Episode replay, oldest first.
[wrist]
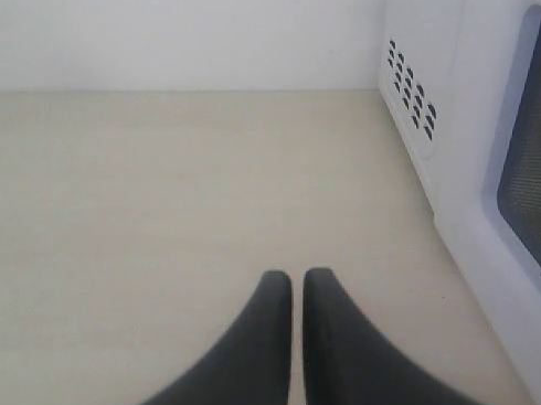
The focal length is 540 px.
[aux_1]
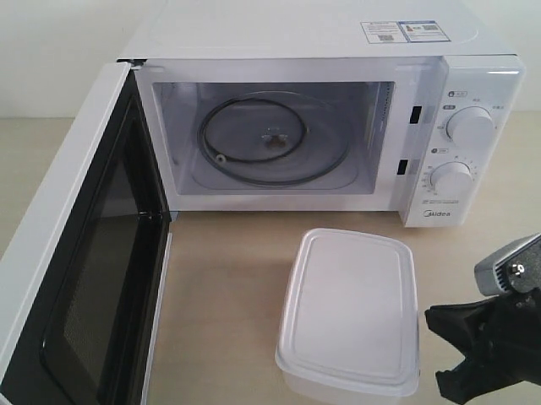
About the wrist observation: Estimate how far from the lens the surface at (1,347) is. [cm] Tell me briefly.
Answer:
The camera is 33.5 centimetres from the surface at (1,347).
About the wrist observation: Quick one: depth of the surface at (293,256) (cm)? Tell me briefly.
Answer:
Roughly 39.3 centimetres.
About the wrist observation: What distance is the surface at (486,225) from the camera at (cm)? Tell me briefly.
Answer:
It's about 32.5 centimetres away.
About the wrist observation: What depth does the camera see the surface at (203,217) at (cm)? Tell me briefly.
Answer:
It's roughly 43.9 centimetres from the lens.
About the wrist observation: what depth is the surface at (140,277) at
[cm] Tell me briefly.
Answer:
Around 38.2 centimetres.
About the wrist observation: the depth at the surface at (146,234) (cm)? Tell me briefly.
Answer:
About 42.2 centimetres from the camera.
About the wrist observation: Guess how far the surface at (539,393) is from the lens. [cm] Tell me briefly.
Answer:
Its depth is about 26.9 centimetres.
